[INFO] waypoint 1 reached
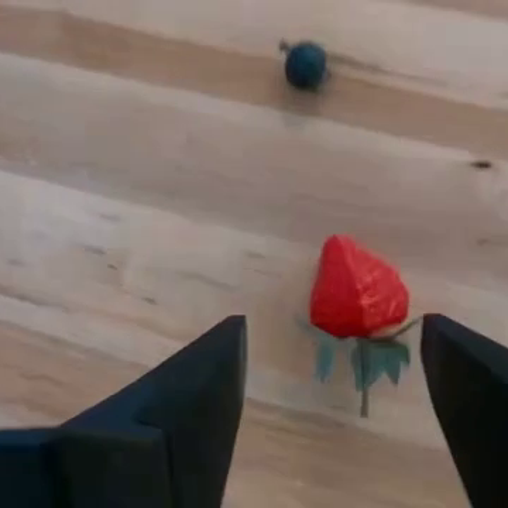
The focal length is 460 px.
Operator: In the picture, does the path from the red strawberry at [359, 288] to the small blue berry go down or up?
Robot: up
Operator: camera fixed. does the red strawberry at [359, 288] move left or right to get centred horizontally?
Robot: left
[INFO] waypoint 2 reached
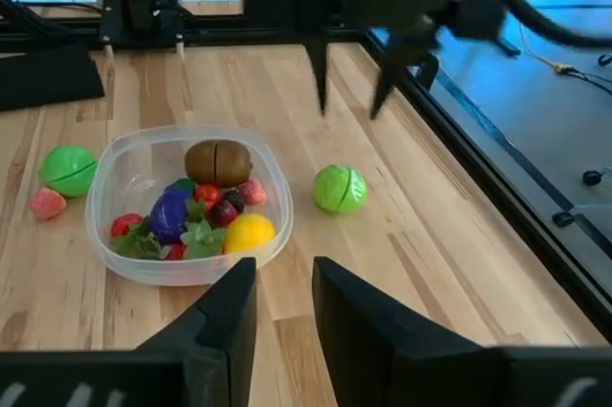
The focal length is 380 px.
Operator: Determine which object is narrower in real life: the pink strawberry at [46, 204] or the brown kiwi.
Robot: the pink strawberry
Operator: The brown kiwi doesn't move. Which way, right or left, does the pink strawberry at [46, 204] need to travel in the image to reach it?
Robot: right
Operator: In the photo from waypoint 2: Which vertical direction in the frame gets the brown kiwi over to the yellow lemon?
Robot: down
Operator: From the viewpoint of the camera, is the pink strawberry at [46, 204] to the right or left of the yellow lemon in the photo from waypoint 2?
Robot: left
